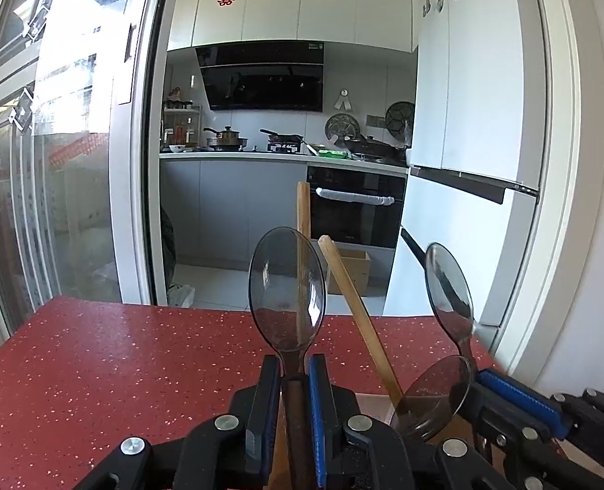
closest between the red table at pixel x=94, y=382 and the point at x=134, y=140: red table at pixel x=94, y=382
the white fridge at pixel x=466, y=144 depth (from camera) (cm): 67
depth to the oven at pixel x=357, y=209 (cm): 186
